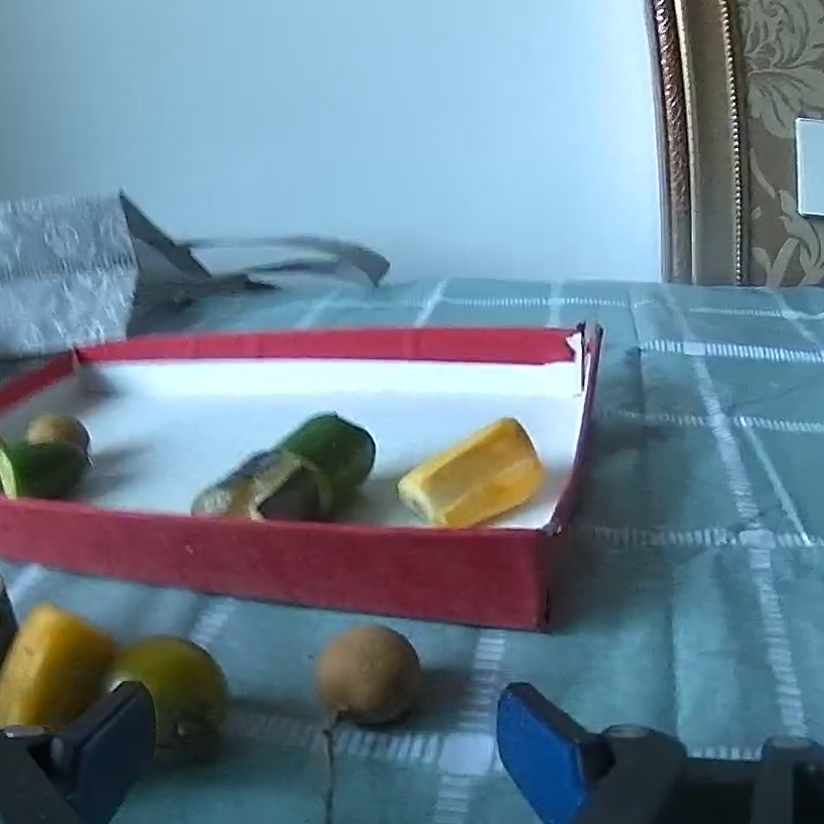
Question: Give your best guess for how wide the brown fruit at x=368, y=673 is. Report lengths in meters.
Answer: 0.029

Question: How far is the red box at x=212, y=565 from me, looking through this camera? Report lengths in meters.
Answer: 0.244

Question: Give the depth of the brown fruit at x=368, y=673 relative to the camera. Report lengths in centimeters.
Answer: 18.7

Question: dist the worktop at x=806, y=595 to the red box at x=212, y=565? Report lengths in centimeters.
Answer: 19.7

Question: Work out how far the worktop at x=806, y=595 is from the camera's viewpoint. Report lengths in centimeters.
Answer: 20.6

